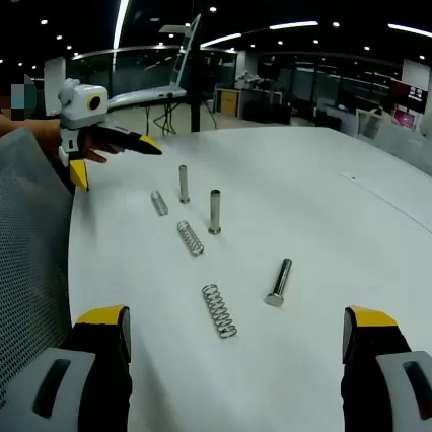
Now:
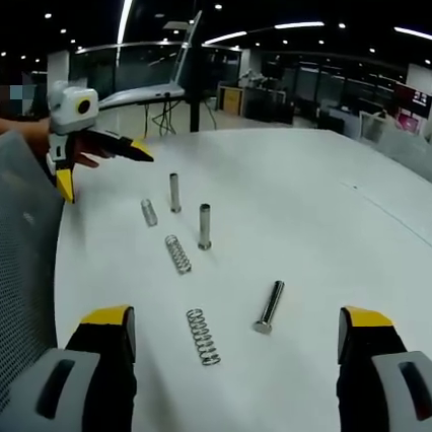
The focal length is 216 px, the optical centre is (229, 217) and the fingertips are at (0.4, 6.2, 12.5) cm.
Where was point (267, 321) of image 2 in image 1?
[279, 294]
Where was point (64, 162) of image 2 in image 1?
[77, 154]
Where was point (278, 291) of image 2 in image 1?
[287, 268]
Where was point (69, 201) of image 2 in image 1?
[83, 189]
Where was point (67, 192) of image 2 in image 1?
[81, 180]
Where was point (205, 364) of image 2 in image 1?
[222, 336]
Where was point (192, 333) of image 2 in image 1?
[208, 308]
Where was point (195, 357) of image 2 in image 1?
[212, 330]
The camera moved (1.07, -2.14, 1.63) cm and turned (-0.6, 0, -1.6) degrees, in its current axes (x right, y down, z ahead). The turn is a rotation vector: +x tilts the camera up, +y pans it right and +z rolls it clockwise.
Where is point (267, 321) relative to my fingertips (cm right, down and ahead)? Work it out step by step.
In image 1: (279, 294)
Lens distortion: too large to triangulate
Depth ≈ 17.6 cm
Right of the camera ≈ 3.4 cm
Down from the camera ≈ 9.4 cm
From the fingertips = (right, down, depth) − fingertips = (3.4, 9.4, 17.6) − (0.4, 6.2, 12.5) = (3.0, 3.2, 5.1) cm
If I closed now, would that point be between the fingertips? no
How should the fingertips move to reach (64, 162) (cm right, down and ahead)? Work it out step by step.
In image 1: (77, 154)
Lens distortion: too large to triangulate
Depth ≈ 20.7 cm
Right of the camera ≈ -20.9 cm
Down from the camera ≈ -7.0 cm
From the fingertips = (right, down, depth) − fingertips = (-20.9, -7.0, 20.7) − (0.4, 6.2, 12.5) = (-21.3, -13.2, 8.2) cm
If I closed now, would that point be between the fingertips? no
